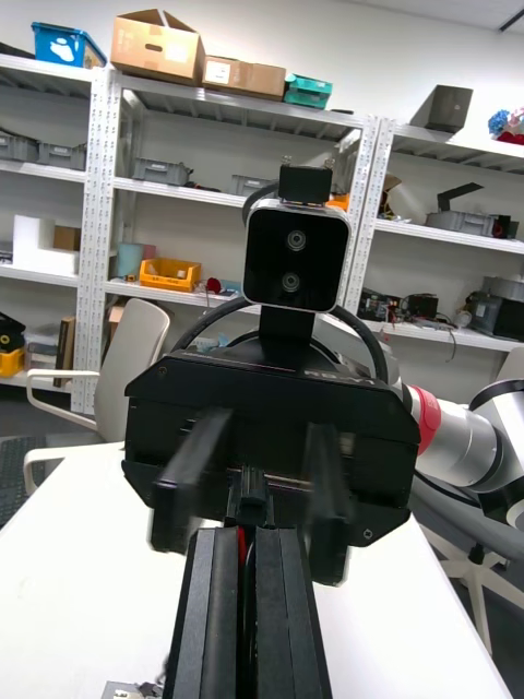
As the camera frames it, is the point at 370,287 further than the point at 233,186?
Yes

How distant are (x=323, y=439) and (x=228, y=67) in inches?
99.54

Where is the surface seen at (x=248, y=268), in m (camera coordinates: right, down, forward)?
(-0.004, -0.034, 0.181)

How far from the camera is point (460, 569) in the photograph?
5.090 feet

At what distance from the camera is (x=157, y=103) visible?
8.564 ft

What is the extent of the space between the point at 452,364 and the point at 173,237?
2.234 meters

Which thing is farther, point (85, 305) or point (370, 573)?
point (85, 305)

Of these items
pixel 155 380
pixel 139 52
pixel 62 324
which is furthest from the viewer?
pixel 62 324

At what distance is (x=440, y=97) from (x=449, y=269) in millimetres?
1160

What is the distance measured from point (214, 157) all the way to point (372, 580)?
2773mm

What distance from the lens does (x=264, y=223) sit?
17.4cm

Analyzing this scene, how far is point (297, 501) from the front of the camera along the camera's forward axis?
0.558ft

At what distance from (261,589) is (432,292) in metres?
3.304

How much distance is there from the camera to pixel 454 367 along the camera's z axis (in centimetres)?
319.5

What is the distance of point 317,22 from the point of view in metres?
2.628

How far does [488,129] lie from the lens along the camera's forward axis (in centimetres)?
267.1

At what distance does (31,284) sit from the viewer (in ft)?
9.445

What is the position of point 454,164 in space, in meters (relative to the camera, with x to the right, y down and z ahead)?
(1.339, -1.254, 2.898)

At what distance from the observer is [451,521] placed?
4.641 ft

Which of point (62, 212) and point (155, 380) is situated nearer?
point (155, 380)

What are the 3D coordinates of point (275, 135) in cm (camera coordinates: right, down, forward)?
(11.5, -141.5, 284.3)

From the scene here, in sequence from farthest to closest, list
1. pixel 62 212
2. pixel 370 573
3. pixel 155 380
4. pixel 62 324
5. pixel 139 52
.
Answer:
pixel 62 212 > pixel 62 324 > pixel 139 52 > pixel 370 573 > pixel 155 380

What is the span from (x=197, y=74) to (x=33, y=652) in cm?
246.6
